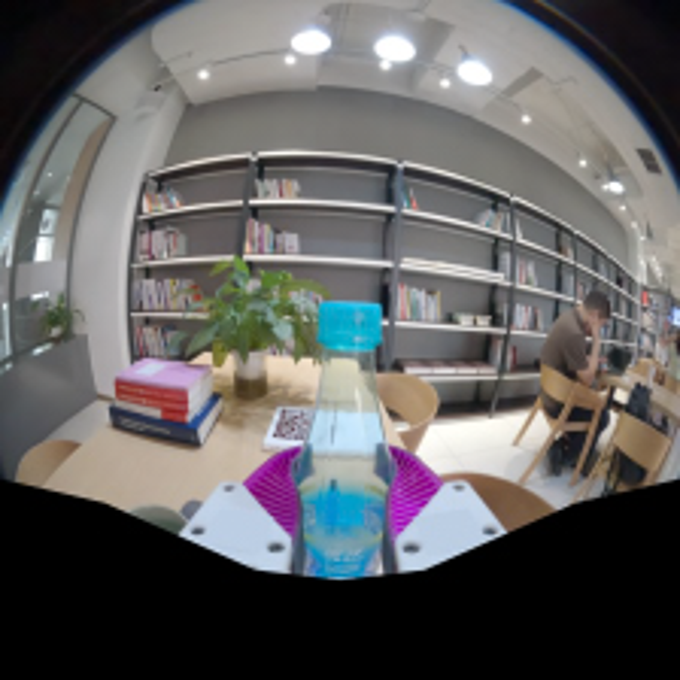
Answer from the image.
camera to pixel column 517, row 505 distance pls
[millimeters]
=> The camera sees pixel column 517, row 505 at a depth of 330mm.
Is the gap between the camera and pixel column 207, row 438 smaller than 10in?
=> no
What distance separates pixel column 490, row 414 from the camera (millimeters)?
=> In camera coordinates, pixel column 490, row 414 has a depth of 2110mm.
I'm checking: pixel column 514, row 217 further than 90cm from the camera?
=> yes
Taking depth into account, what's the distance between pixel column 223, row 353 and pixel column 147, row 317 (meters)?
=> Between pixel column 223, row 353 and pixel column 147, row 317, the distance is 1.854m.
